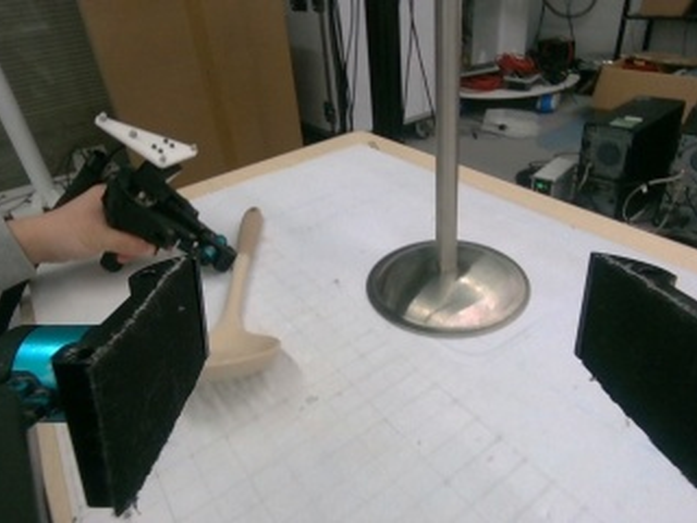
**Question:** What's the straight distance from the spot at column 212, row 417 over to the metal stand located at column 447, row 286?
**Answer:** Close to 8.9 in.

**Question:** How much distance lies between the spot at column 569, row 443 and the spot at column 1, row 378, point to point?
**Answer:** 12.2 in or so.

**Question:** Which is more close to camera, the metal stand located at column 447, row 286 or the spot at column 107, row 365?
**Answer:** The spot at column 107, row 365, I think.

**Question:** In this image, which is closer: the spot at column 1, row 378 or the spot at column 569, row 443?
**Answer:** The spot at column 1, row 378 is nearer the lens.

